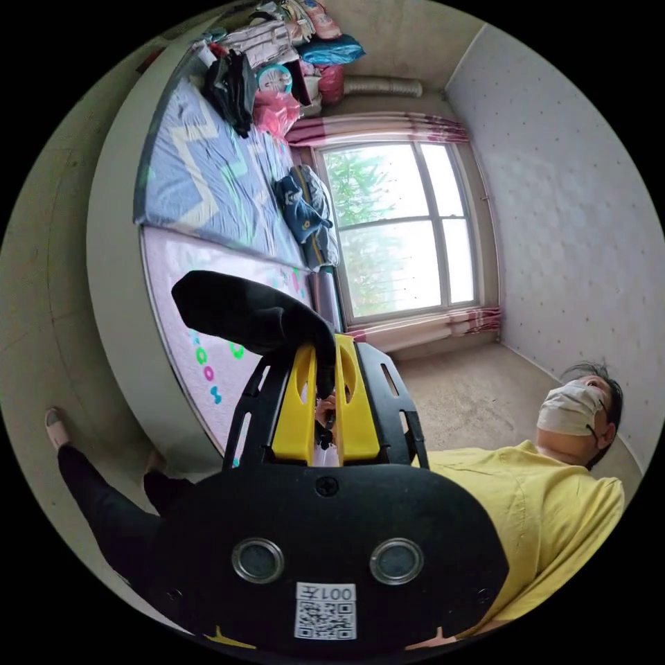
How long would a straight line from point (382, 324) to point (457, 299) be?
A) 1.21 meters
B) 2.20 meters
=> A
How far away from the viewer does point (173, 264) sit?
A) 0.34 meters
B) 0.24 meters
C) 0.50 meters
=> A
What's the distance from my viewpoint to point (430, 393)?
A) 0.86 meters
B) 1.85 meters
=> B
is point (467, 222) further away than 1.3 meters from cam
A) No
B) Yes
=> B
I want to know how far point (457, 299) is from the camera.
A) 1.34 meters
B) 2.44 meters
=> B
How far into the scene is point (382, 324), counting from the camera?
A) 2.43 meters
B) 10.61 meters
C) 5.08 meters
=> A
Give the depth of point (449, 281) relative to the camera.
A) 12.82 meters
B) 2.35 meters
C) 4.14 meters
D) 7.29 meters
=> B
